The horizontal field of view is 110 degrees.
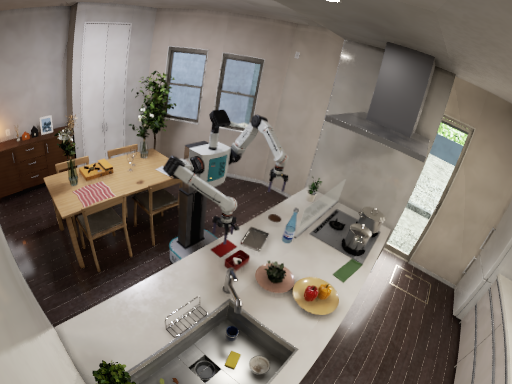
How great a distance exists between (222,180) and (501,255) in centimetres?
300.0

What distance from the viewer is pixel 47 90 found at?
9.420 ft

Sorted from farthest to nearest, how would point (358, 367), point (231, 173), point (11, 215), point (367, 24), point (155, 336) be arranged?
point (231, 173)
point (11, 215)
point (358, 367)
point (367, 24)
point (155, 336)

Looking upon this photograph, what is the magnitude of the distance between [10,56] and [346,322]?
17.245 feet

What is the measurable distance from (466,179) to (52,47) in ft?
18.999

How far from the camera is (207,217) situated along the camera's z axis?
3.428 metres

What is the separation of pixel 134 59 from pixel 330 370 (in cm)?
464.0

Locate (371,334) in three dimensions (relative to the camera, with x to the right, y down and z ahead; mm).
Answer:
(1142, 1408, 2196)

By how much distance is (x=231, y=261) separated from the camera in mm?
1653

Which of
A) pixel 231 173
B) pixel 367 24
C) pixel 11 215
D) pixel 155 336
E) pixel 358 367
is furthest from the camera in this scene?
pixel 231 173

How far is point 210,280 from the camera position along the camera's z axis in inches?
58.47

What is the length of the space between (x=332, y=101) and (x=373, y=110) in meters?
0.674

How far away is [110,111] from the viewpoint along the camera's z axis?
356.6 centimetres

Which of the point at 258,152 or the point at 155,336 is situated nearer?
the point at 155,336

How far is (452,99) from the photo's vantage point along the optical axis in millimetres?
2372

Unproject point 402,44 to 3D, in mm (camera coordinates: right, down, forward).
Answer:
(991, -998, 1416)

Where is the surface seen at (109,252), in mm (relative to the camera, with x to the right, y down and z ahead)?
(-1577, 651, 2514)

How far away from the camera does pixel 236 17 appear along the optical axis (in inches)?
129.55

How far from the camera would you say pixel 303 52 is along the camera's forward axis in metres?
3.365

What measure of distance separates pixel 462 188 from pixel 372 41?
214.7cm

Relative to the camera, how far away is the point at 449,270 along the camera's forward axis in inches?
113.76

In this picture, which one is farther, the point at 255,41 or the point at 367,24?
the point at 255,41

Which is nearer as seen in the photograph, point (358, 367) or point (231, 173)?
point (358, 367)
